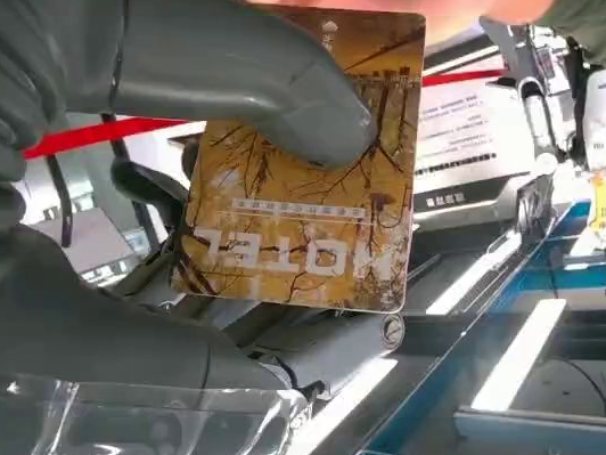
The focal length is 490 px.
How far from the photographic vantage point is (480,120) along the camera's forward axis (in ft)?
21.728

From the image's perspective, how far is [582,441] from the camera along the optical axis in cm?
198.1

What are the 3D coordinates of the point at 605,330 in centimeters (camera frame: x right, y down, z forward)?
(183.0, 62.5, 278.4)

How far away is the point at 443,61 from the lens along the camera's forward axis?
20.556 ft

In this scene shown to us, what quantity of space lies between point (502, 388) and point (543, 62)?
170.3 cm

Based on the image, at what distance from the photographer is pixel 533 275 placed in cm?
407.6

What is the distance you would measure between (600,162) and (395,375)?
1894 millimetres

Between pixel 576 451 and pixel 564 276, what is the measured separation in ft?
7.603

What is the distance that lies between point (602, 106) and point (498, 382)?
5.338ft

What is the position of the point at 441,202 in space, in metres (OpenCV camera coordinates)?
(2.016, -0.364, 6.979)

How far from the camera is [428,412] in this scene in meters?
2.690

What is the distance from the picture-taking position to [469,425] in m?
2.413

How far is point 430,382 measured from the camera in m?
2.722

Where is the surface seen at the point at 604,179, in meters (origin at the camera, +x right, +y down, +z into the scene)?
(1.124, -0.178, 1.711)

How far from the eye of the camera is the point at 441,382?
2815 millimetres

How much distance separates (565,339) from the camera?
2.903 meters

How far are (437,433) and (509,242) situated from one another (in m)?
2.746
